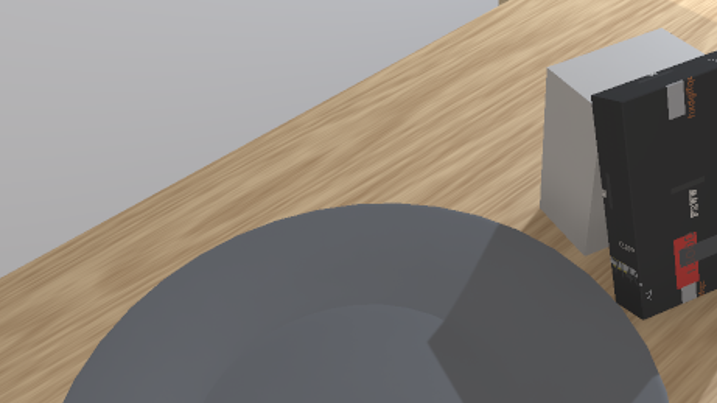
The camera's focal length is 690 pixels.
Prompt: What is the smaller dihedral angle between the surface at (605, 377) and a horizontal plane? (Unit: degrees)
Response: 25

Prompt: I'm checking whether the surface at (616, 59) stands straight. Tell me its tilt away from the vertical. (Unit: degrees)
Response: 90

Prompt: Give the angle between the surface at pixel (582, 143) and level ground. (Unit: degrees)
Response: 90

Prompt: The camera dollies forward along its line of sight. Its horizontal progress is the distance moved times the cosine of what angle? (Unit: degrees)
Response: 40

